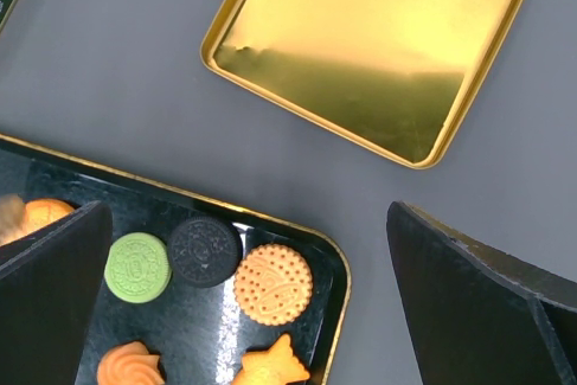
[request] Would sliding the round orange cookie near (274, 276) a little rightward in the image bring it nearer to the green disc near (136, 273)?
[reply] no
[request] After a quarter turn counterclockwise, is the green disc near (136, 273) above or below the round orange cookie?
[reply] below
